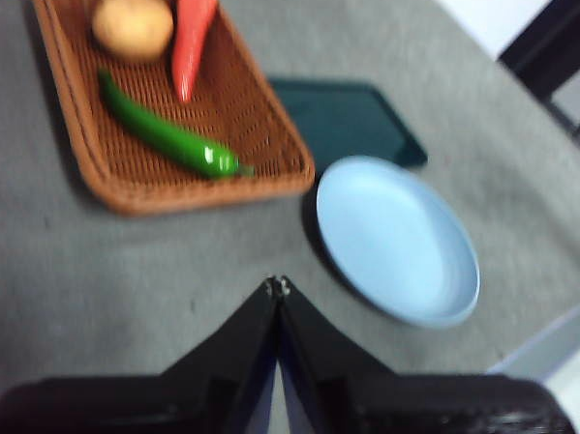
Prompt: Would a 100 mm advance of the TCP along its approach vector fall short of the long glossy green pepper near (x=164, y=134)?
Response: Yep.

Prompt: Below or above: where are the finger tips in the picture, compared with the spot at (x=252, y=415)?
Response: Above.

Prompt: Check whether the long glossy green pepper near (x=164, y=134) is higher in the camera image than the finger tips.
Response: Yep.

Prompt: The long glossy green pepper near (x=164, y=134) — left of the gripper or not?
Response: Yep.

